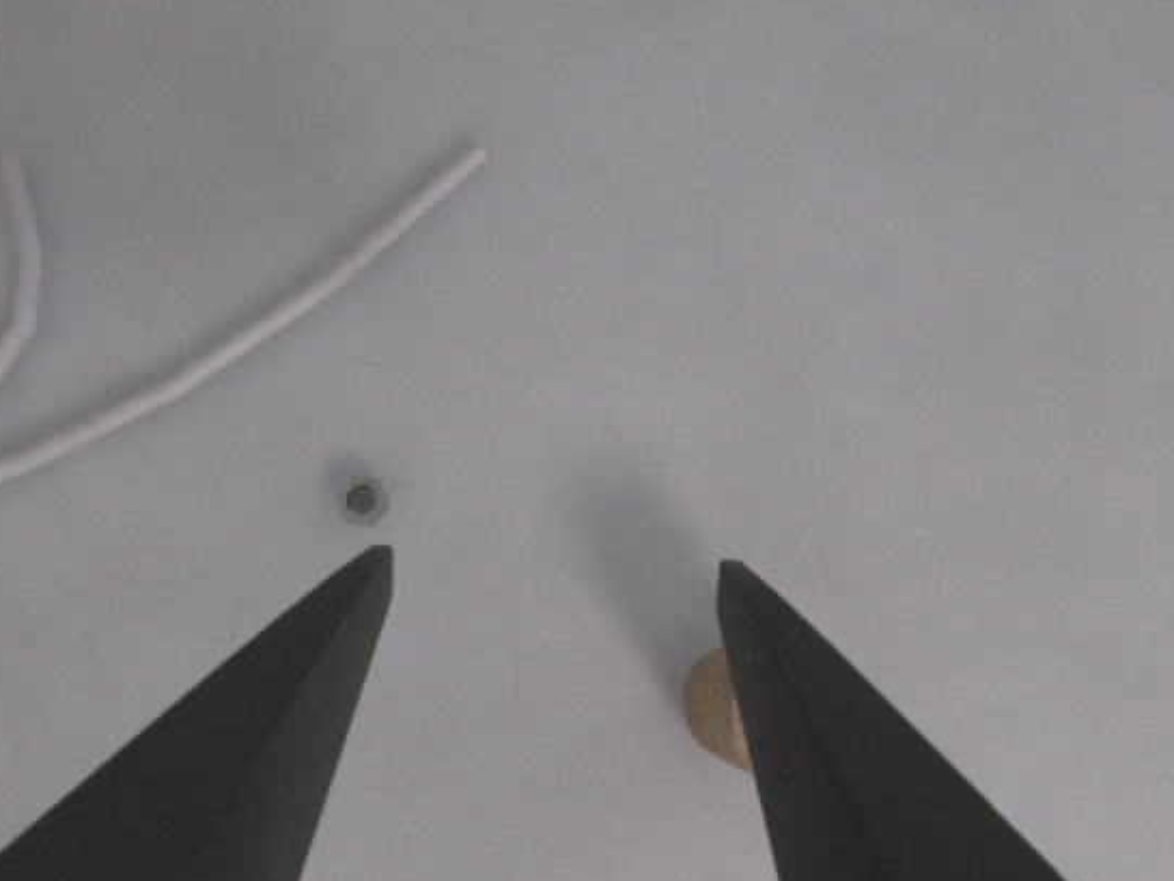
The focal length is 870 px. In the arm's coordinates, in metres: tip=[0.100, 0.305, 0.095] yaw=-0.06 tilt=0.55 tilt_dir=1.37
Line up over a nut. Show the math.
Nut: at (352, 490)
Spot straight below the gripper: (528, 593)
Error right in the picture ≈ -0.051 m
Error up in the picture ≈ 0.026 m
Picture right, in the arm's axes = (cos(yaw), sin(yaw)) = (cos(-0.06), sin(-0.06)) = (0.998, -0.060)
Picture up, in the arm's axes = (-sin(yaw), cos(yaw)) = (0.060, 0.998)
Move = error right × picture right + error up × picture up = -0.051 × (0.998, -0.060) + 0.026 × (0.060, 0.998) = (-0.049, 0.029) m
Target = tip + move = (0.100, 0.305) + (-0.049, 0.029) = (0.051, 0.334) m
Distance to move = √((-0.049)² + 0.029²) = 0.057 m
Lined up before moving (within 0.02 m)? 0.057 ≥ 0.02, so no
